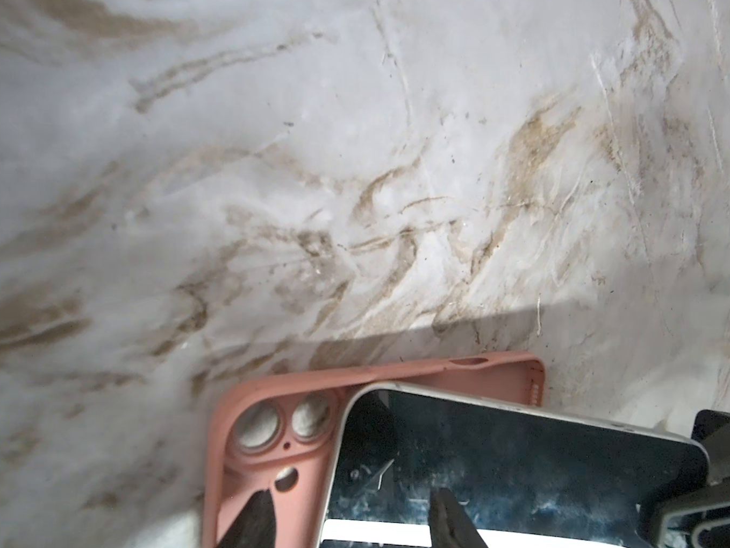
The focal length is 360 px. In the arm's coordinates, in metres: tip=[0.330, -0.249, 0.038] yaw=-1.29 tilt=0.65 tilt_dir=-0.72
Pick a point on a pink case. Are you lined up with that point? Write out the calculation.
Pink case: at (242, 466)
Spot straight below the gripper: (307, 468)
Gap right in the picture ~ -0.020 m
Gap up in the picture ~ 0.006 m
Picture right, in the arm's axes = (cos(yaw), sin(yaw)) = (cos(-1.29), sin(-1.29)) = (0.277, -0.961)
Picture up, in the arm's axes = (-sin(yaw), cos(yaw)) = (0.961, 0.277)
Move = gap right * picture right + gap up * picture up = -0.020 * (0.277, -0.961) + 0.006 * (0.961, 0.277) = (0.000, 0.021) m
Goal = tip + move = (0.330, -0.249) + (0.000, 0.021) = (0.330, -0.228) m
Length of the move = sqrt(0.000**2 + 0.021**2) = 0.021 m
Lined up (within 0.02 m)? 0.021 >= 0.02, so no
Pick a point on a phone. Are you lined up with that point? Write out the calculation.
Phone: at (557, 482)
Spot straight below the gripper: (307, 468)
Gap right in the picture ~ 0.081 m
Gap up in the picture ~ -0.013 m
Picture right, in the arm's axes = (cos(yaw), sin(yaw)) = (cos(-1.29), sin(-1.29)) = (0.277, -0.961)
Picture up, in the arm's axes = (-sin(yaw), cos(yaw)) = (0.961, 0.277)
Move = gap right * picture right + gap up * picture up = 0.081 * (0.277, -0.961) + (-0.013) * (0.961, 0.277) = (0.010, -0.081) m
Goal = tip + move = (0.330, -0.249) + (0.010, -0.081) = (0.340, -0.330) m
Length of the move = sqrt(0.010**2 + (-0.081)**2) = 0.082 m
Lined up (within 0.02 m)? 0.082 >= 0.02, so no
